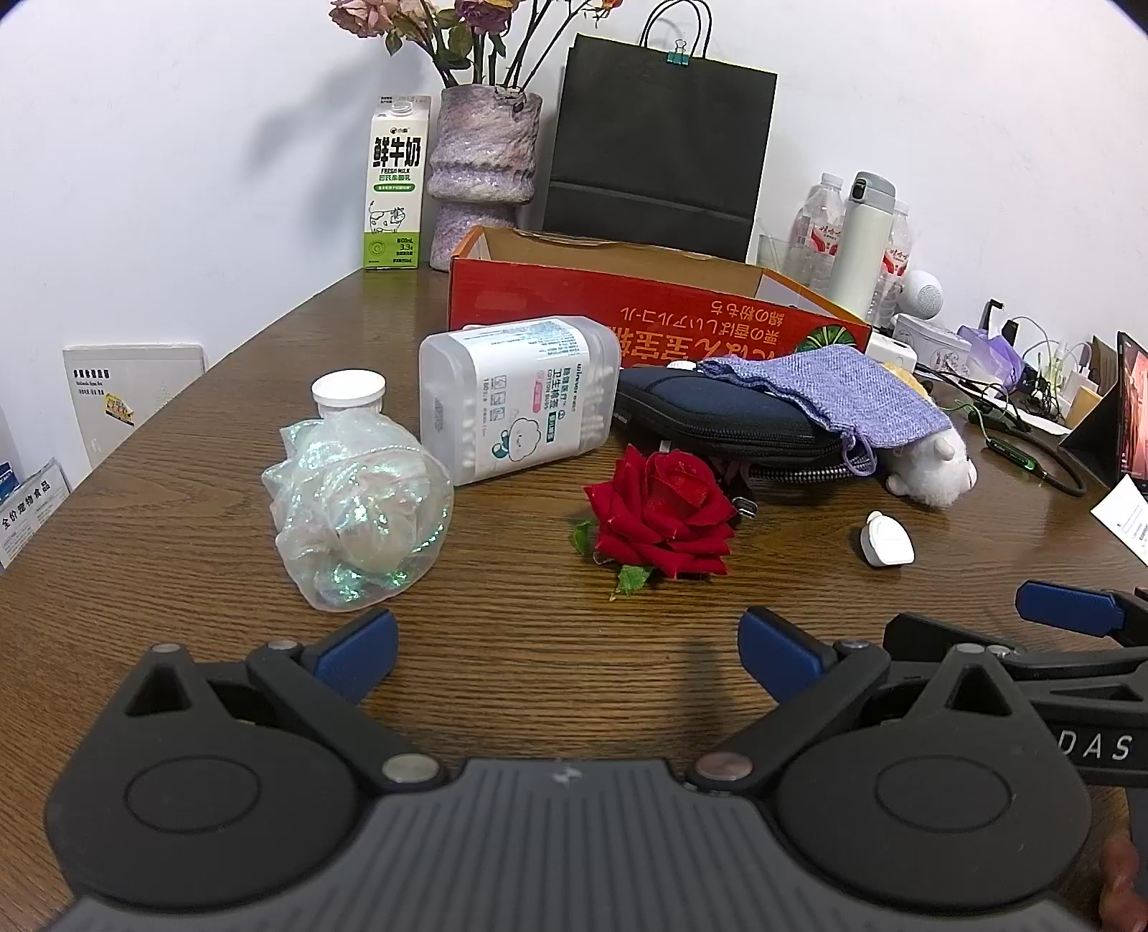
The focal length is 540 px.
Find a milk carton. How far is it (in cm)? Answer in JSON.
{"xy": [395, 187], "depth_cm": 56.4}
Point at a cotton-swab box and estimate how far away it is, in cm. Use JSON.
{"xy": [521, 398], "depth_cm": 21.8}
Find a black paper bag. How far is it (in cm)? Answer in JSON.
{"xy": [657, 144], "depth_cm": 54.0}
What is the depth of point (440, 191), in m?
0.553
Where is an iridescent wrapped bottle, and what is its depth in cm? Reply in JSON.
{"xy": [359, 495], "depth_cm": 14.9}
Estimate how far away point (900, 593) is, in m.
0.205
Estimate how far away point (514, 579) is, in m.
0.188
